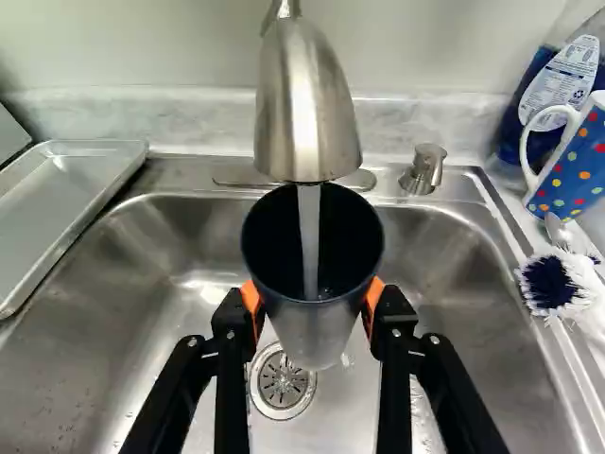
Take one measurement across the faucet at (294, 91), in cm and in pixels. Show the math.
Actual size ≈ 4.2 cm
Edge pixels: (257, 91), (349, 91)
Size in pixels = 349 − 257 = 92 px
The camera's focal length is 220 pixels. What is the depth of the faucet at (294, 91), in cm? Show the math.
Depth = focal length × actual size ÷ size in pixels = 220 × 4.2 ÷ 92 = 10.0 cm
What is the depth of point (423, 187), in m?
0.321
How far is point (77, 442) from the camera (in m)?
0.272
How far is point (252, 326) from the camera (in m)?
0.136
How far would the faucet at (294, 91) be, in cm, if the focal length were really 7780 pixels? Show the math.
Depth = focal length × actual size ÷ size in pixels = 7780 × 4.2 ÷ 92 = 355.2 cm
